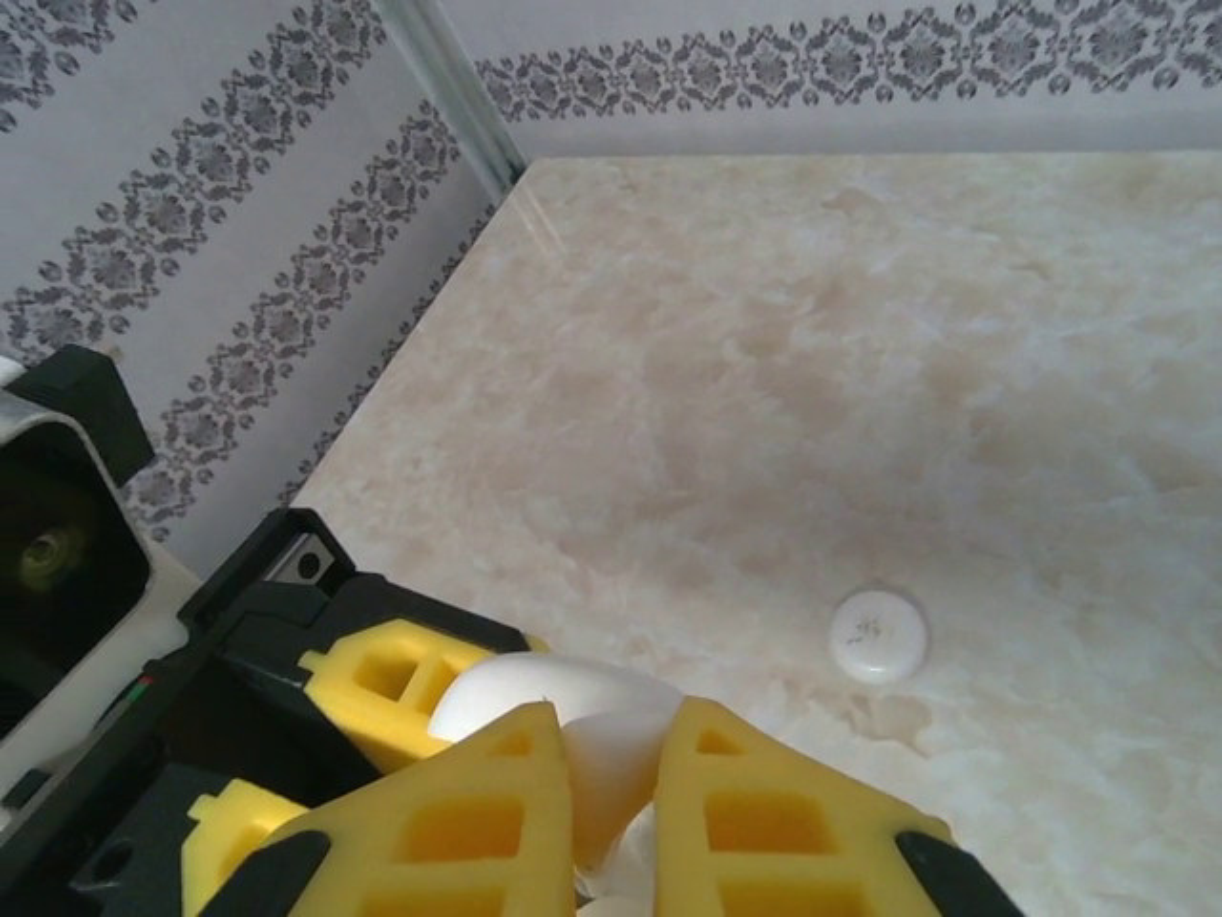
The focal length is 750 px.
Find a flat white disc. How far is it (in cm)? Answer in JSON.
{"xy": [879, 635], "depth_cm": 38.5}
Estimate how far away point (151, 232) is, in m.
0.59
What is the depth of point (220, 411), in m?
0.66
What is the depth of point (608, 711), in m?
0.10
